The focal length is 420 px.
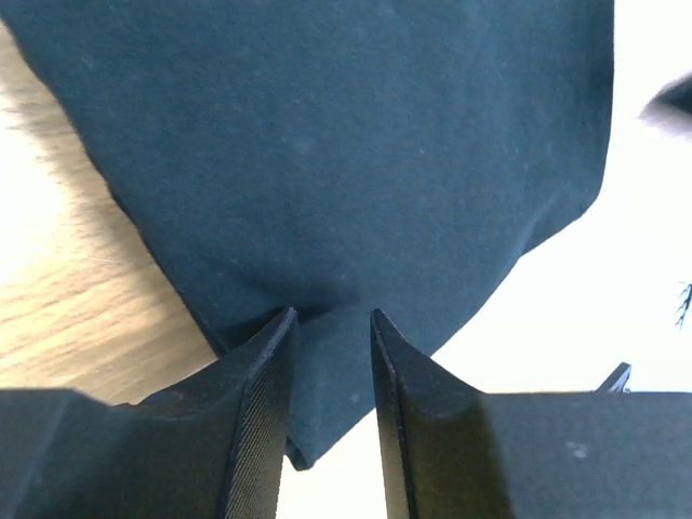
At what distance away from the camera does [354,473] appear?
0.720 feet

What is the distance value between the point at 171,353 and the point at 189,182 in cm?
5.6

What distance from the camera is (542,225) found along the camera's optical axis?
0.851 ft

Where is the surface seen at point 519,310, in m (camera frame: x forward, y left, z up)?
(0.290, -0.117, -0.031)

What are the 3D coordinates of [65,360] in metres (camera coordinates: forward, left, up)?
(0.117, 0.079, -0.026)

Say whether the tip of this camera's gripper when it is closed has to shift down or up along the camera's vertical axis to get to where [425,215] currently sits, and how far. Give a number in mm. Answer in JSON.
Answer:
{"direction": "up", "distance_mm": 38}

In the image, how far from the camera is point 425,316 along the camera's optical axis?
20.2cm

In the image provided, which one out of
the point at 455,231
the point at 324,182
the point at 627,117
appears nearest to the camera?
the point at 324,182

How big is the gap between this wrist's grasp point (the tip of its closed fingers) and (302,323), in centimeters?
1.6

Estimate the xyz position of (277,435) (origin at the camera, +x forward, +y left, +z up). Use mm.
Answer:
(103, 17, -41)

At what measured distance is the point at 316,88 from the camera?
133 mm

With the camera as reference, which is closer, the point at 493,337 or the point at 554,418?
the point at 554,418

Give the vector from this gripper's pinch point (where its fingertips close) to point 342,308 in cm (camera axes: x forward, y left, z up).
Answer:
(1.9, -0.3, -0.1)

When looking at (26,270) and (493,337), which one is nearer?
(26,270)

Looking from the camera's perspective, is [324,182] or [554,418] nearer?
[554,418]

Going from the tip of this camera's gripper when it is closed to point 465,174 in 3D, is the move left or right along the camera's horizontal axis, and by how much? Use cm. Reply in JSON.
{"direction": "right", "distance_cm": 5.9}

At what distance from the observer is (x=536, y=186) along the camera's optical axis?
237 millimetres

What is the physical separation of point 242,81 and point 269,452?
9.7 cm

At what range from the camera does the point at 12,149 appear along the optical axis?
0.097m

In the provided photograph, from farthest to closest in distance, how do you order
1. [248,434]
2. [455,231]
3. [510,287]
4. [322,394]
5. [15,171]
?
[510,287] → [455,231] → [322,394] → [15,171] → [248,434]

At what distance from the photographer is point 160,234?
0.381ft

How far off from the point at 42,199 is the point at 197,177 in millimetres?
37

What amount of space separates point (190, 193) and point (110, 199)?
20 millimetres

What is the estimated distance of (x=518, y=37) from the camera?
191 mm

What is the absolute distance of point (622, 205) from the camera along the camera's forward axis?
365mm

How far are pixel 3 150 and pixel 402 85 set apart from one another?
122 mm
